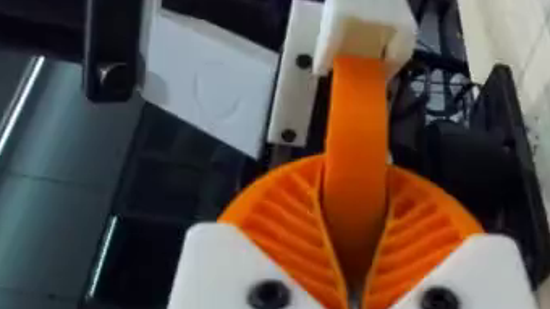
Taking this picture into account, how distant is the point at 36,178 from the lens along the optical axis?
375.6cm

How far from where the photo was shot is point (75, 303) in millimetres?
3466

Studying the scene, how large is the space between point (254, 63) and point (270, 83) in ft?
0.05

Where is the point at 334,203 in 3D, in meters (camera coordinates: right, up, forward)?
(0.016, -0.013, 0.158)

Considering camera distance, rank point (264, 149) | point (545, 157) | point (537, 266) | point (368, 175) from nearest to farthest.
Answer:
1. point (368, 175)
2. point (264, 149)
3. point (537, 266)
4. point (545, 157)

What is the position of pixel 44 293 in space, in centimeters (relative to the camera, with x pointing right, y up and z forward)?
(-125.3, -76.3, 344.6)

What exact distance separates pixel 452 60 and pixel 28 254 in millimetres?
3045

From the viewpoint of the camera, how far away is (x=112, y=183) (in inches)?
151.91

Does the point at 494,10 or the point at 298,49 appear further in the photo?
the point at 494,10

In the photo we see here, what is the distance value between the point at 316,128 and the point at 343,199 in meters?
0.14

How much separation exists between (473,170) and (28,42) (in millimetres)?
3235

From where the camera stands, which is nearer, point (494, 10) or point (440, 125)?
point (440, 125)

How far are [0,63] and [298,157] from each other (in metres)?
3.92

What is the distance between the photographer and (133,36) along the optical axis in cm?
34.2

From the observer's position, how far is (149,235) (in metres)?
3.81

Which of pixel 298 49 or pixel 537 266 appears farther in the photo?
pixel 537 266

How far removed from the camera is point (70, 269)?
355.9 cm

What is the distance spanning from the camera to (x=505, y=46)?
49.9 cm

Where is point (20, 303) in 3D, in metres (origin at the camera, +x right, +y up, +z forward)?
(-1.354, -0.797, 3.383)

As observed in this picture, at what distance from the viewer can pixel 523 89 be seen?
45.1 centimetres

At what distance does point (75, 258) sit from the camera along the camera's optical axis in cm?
359.8

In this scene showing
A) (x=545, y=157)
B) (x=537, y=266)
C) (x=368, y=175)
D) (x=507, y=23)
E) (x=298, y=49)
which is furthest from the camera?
(x=507, y=23)

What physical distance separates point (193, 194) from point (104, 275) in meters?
0.72
